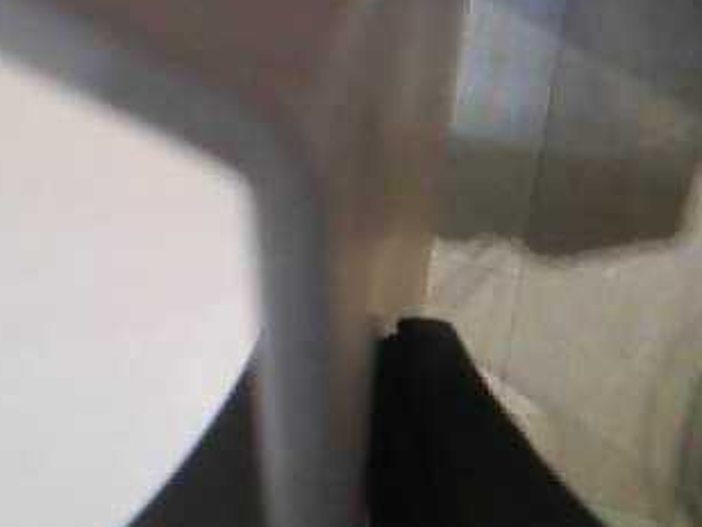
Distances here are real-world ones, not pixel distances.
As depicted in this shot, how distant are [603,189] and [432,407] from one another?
61.0 centimetres

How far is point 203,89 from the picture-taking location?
0.067 m

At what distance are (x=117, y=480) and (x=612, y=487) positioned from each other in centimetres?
54.6

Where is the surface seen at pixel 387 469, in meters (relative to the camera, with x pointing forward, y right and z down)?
(0.098, 0.003, 0.017)

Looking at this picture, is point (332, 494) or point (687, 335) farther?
point (687, 335)

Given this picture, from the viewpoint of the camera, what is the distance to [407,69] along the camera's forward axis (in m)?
0.135

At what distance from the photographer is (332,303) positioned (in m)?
0.087

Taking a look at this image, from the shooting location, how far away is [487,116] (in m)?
0.684

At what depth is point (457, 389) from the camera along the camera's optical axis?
0.100 metres

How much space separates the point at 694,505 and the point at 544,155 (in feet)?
0.813

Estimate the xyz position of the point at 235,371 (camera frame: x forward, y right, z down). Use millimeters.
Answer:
(282, -28, 26)

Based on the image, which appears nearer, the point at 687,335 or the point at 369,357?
the point at 369,357

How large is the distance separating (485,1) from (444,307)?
0.680 ft

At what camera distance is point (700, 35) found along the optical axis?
2.118 feet

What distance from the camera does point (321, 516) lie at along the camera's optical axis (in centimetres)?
9.1

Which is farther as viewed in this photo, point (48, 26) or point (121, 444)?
point (121, 444)

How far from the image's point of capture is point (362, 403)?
105mm

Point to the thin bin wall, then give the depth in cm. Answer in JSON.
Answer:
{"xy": [305, 298], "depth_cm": 8.1}
